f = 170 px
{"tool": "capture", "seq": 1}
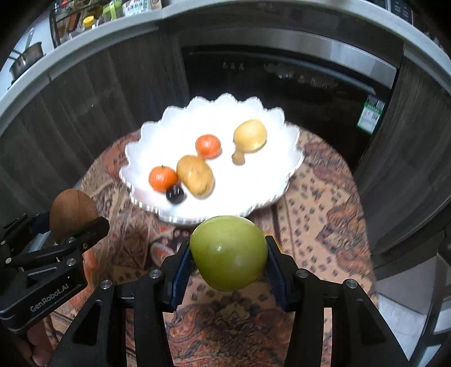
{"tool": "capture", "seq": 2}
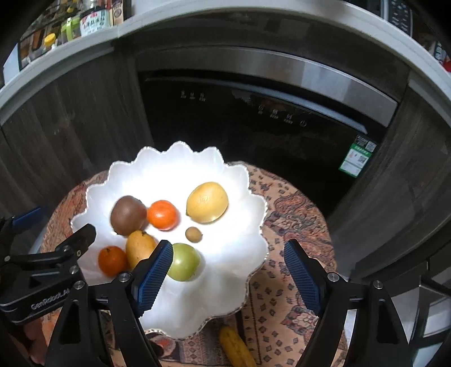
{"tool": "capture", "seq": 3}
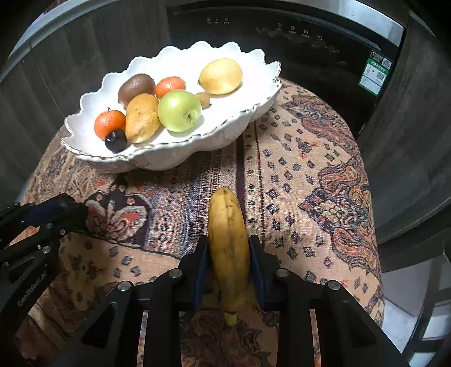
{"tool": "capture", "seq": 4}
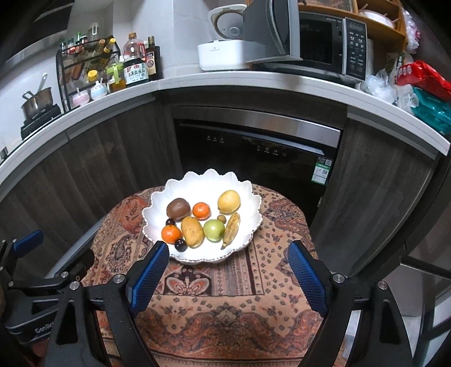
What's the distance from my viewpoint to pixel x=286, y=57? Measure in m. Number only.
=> 0.274
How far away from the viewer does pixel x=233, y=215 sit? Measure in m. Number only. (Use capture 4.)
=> 0.413
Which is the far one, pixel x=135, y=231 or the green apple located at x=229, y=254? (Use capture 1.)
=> pixel x=135, y=231
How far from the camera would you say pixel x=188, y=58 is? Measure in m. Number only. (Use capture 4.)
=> 0.652
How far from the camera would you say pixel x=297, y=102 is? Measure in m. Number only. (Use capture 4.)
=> 0.370
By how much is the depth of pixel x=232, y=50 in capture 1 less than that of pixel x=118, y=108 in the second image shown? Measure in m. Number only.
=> 0.061
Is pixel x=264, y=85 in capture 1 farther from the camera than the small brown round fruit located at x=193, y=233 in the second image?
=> yes
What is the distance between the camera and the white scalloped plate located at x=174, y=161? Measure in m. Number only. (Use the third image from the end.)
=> 0.285
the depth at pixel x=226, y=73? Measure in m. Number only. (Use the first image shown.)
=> 0.405
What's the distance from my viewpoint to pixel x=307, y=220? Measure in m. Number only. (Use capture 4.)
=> 0.583
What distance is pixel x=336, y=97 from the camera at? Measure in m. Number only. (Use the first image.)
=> 0.281
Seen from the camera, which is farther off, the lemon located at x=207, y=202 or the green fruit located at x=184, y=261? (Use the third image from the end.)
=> lemon
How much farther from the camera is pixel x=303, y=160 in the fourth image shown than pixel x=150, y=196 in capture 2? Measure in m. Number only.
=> 0.180
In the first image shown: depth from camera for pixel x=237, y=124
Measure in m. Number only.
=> 0.329
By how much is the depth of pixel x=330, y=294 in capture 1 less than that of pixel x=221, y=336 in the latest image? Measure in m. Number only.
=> 0.174
